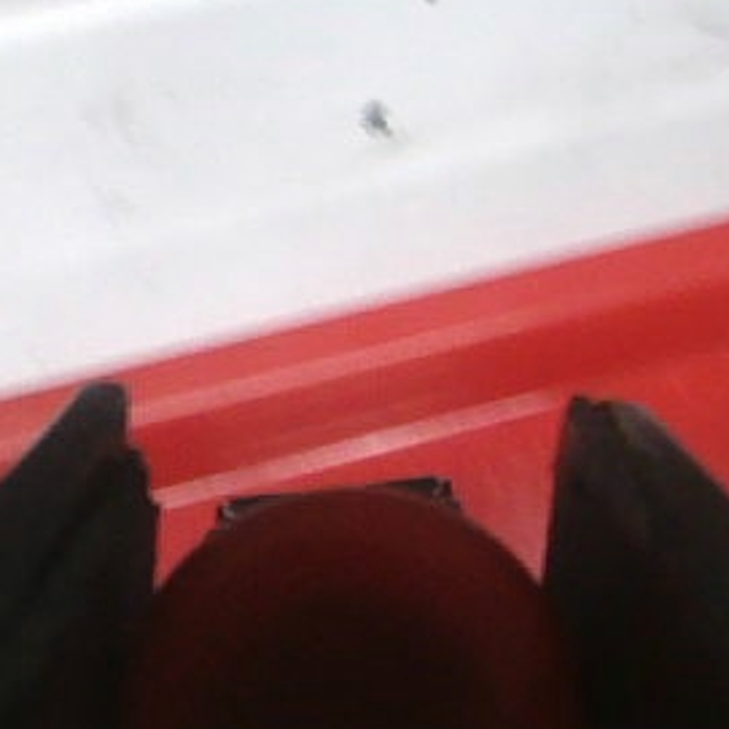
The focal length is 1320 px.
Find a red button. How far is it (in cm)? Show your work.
Pixel: (353, 698)
Edge pixels: (130, 691), (571, 691)
Size in the image = 571 − 130 = 441 px
Actual size ≈ 3.5 cm
Distance = focal length × actual size ÷ size in the image = 1320 × 3.5 ÷ 441 = 10.5 cm
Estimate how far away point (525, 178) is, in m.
0.302
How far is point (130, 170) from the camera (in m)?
0.303
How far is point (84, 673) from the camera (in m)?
0.095
